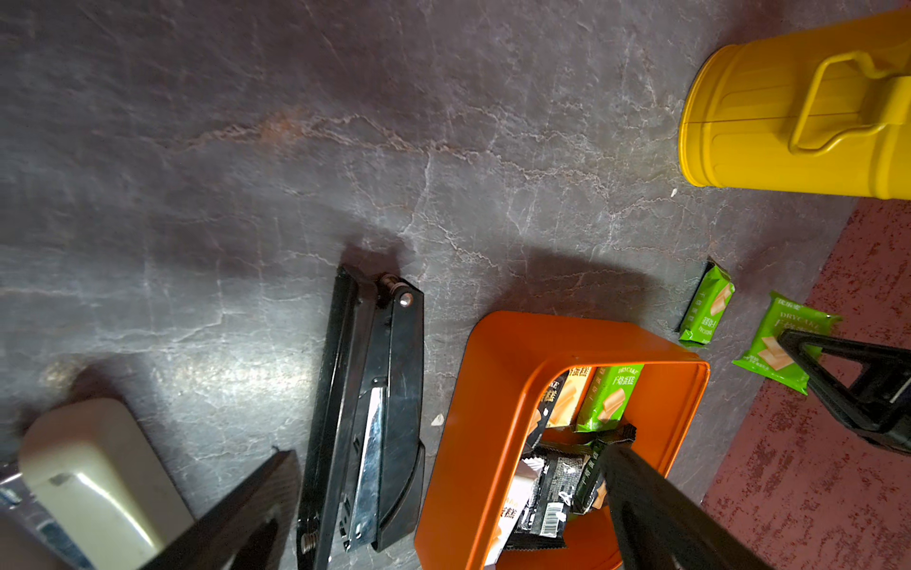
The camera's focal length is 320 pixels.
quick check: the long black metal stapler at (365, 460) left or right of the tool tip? Left
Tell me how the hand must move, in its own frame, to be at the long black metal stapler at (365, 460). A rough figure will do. 4 centimeters to the left, then 5 centimeters down, then 4 centimeters forward
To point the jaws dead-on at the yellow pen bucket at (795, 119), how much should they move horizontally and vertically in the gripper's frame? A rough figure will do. 19 centimeters to the right, then 8 centimeters up
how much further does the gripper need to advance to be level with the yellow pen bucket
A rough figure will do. 13 centimeters
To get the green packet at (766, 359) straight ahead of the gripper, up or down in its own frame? Down
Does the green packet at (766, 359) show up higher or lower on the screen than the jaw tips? Higher
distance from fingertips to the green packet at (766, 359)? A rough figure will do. 36 centimeters
